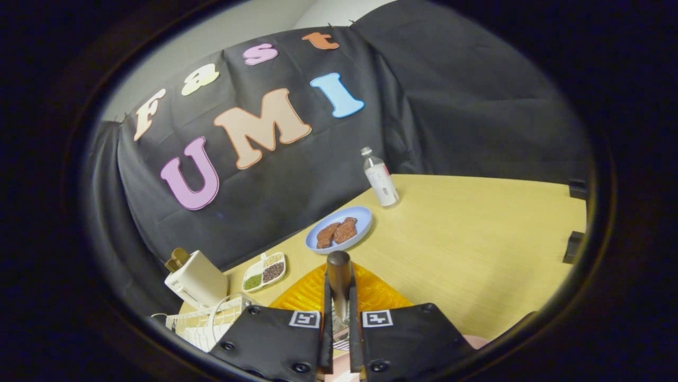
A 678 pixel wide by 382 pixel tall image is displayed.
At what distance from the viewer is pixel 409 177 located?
0.726 meters

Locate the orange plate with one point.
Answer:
(306, 292)

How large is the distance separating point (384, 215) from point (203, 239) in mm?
825

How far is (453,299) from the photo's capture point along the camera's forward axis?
154 millimetres

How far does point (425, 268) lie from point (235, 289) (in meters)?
0.523

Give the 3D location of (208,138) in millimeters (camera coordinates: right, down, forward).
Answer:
(-605, -309, 561)

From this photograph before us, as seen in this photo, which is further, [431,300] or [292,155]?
[292,155]

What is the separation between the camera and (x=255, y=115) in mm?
640

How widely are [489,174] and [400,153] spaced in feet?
1.740

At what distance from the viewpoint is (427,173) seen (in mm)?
912

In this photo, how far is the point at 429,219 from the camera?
1.223 feet

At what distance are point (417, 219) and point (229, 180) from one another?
737 millimetres

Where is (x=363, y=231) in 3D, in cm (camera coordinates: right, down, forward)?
(5.0, 9.2, 40.8)

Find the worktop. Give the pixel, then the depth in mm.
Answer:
(466, 239), 249 mm

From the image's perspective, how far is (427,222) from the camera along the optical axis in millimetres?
368

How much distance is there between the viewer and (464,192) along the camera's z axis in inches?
15.68

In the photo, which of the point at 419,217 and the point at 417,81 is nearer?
the point at 419,217

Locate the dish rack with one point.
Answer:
[204,323]

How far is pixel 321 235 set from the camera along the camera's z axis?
0.497 meters

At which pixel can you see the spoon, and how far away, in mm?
(339,281), 94 mm
